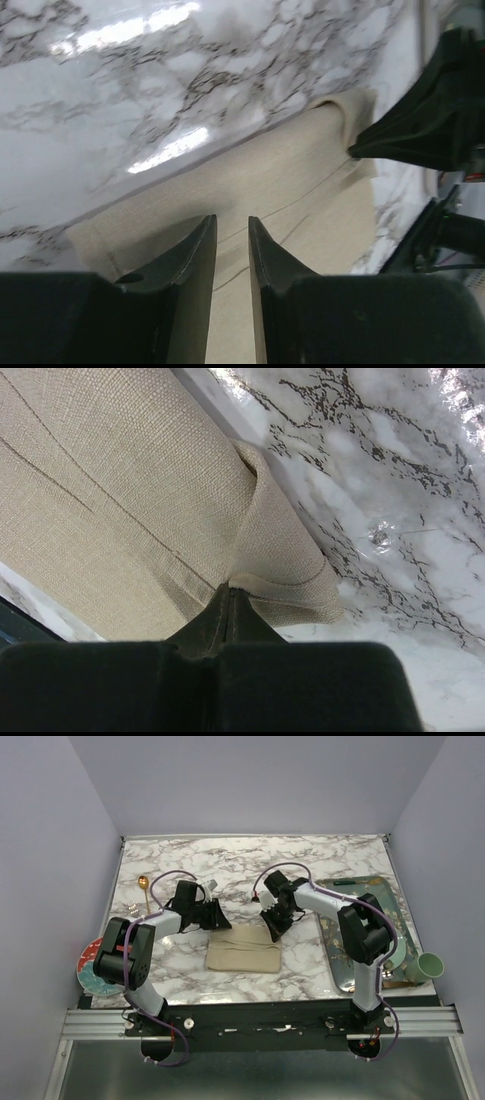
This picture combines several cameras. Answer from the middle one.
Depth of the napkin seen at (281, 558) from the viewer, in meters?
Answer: It's 0.11 m away.
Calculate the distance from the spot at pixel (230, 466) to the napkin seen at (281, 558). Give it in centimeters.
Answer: Close to 4 cm.
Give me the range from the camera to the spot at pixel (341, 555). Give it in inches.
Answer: Roughly 5 in.
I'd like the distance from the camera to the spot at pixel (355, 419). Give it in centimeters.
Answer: 9 cm, roughly.
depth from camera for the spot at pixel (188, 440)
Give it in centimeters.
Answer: Approximately 10 cm.
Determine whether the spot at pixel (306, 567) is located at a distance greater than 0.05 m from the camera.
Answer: Yes
